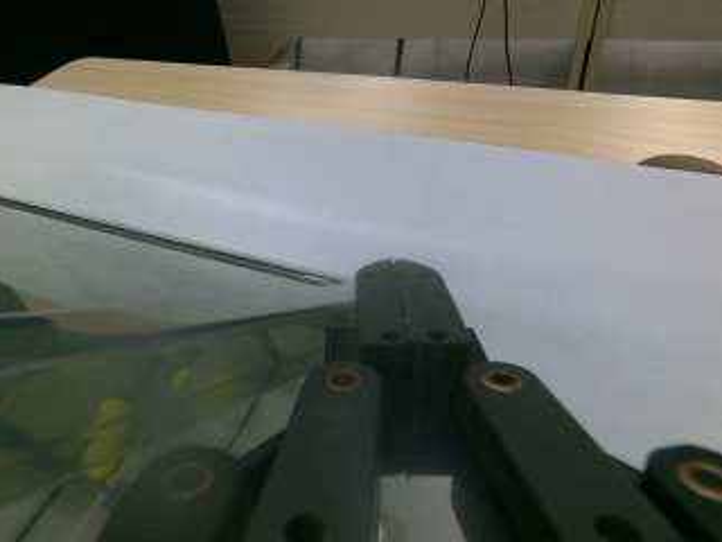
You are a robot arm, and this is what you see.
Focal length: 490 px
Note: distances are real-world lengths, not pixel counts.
dist the point at (594, 263) to the point at (242, 170): 7.2 inches
depth to the point at (98, 123): 13.2 inches
distance between the point at (538, 134) and the point at (30, 109): 14.5 inches
